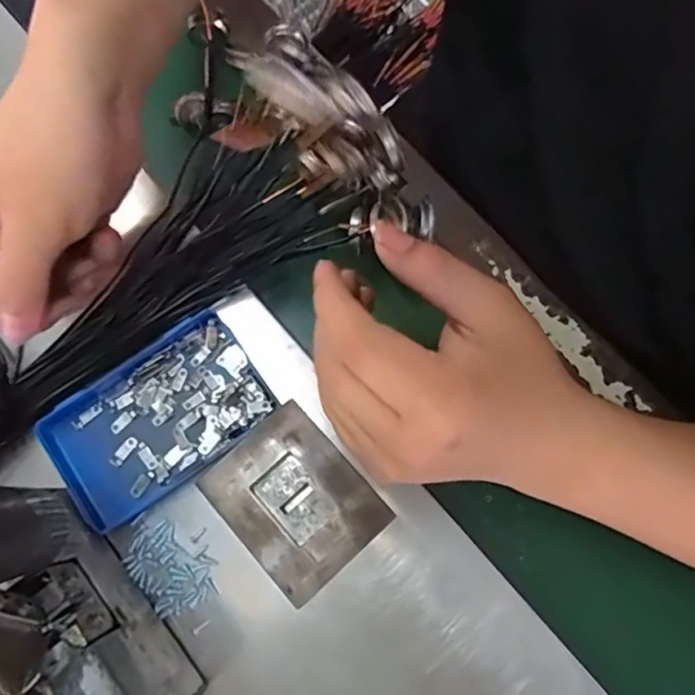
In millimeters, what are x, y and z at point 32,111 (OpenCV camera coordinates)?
(-130, -97, 245)

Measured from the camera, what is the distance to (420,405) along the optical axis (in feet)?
0.702

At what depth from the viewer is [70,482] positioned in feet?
1.039

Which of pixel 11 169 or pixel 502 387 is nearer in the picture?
pixel 502 387

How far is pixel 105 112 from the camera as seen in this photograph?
0.852ft

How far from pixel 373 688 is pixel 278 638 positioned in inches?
2.10

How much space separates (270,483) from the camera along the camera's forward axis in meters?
0.302

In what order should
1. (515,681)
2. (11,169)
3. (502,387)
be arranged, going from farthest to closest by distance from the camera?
(515,681), (11,169), (502,387)

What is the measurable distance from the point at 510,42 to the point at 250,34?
0.178 meters

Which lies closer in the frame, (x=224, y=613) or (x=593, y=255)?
(x=224, y=613)

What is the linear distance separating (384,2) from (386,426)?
3.153 feet

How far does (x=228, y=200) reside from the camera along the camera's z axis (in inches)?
13.59

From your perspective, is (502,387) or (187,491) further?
(187,491)

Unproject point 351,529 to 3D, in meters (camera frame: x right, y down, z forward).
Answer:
(0.002, 0.088, 0.287)

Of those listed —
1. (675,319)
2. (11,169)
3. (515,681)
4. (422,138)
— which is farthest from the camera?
(422,138)

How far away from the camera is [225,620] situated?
306 mm

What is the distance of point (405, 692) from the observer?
11.69 inches

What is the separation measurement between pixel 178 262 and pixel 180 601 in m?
0.182

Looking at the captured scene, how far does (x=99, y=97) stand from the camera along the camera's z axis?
25.8 cm

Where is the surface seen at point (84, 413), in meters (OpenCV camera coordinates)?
(-0.145, 0.036, 0.328)

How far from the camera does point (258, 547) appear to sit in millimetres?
288

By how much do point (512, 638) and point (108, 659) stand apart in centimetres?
19.2
